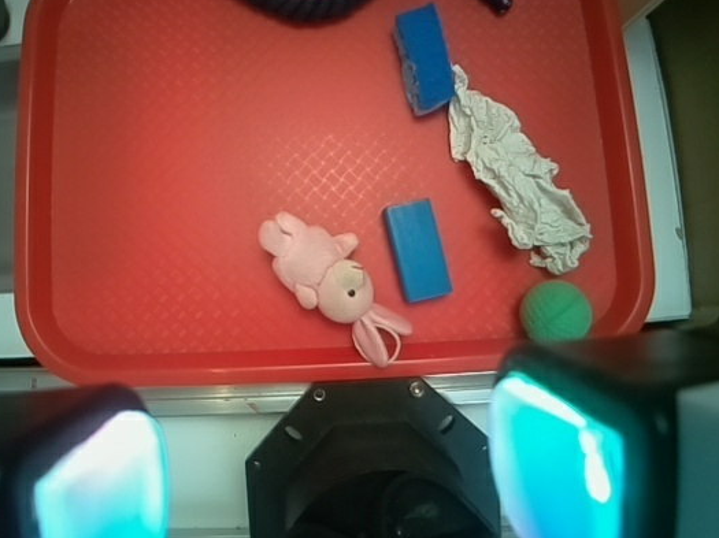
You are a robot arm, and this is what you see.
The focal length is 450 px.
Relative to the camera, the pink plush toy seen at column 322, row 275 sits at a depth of 26.4 centimeters.
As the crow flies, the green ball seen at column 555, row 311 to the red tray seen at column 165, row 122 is 27.2 centimeters.
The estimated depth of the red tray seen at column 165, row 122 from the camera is 27.8 centimeters.
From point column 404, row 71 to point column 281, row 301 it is 16.9 centimeters.
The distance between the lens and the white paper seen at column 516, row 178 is 28.0 centimeters.
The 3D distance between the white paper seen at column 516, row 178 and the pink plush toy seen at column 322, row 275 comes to 13.4 centimeters.
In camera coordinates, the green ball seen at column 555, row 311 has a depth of 27.8 centimeters.
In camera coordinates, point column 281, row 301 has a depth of 28.3 centimeters.
